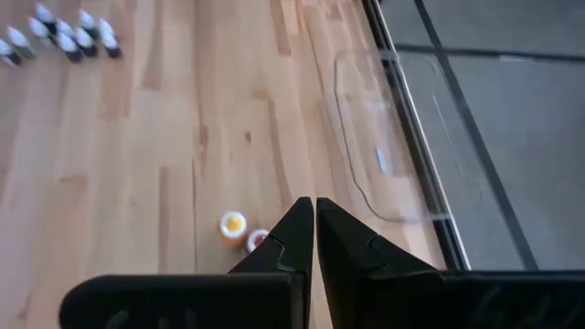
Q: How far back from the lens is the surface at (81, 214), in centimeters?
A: The depth is 37.0 cm.
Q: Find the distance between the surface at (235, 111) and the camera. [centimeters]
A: The camera is 47.6 cm from the surface at (235, 111).
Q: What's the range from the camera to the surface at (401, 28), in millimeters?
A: The camera is 1956 mm from the surface at (401, 28).
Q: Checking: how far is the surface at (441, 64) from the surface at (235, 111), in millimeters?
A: Around 1854 mm, point to point.
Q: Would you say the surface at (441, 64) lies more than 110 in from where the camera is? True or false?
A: false
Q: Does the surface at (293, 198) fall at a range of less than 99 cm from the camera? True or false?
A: true
